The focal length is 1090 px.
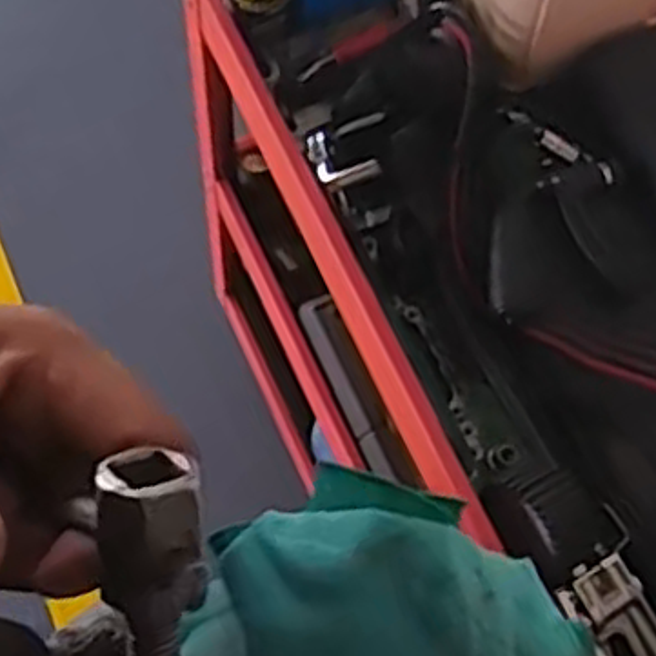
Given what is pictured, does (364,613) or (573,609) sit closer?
(364,613)

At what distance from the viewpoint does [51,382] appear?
25.5 centimetres

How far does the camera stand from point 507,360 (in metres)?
0.750

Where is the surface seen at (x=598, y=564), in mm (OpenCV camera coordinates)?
(168, 147, 688)

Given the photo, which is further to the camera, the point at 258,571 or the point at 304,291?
the point at 304,291

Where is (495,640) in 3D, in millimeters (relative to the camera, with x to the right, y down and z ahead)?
(44, 84, 293)

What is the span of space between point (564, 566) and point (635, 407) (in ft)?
0.384

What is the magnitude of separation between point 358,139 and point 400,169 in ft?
0.141

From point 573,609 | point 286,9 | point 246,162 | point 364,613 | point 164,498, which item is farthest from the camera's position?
point 246,162

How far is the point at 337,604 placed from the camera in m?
0.280

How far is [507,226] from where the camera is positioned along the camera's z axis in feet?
2.479

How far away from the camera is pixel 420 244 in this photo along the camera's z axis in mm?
751

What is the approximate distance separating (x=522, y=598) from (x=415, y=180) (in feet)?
1.561

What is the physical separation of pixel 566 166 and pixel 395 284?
5.78 inches

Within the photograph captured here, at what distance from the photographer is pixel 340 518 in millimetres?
287

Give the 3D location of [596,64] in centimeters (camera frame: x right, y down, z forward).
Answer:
(20.2, -19.9, 83.5)

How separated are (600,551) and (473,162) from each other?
0.896 ft

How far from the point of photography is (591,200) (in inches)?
30.20

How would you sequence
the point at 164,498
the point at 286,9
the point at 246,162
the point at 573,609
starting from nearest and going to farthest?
the point at 164,498
the point at 573,609
the point at 286,9
the point at 246,162

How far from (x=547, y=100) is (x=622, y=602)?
37.9 centimetres

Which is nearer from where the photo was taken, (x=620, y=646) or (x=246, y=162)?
(x=620, y=646)

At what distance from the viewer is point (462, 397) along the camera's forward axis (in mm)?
755

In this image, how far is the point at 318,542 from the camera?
28.6cm
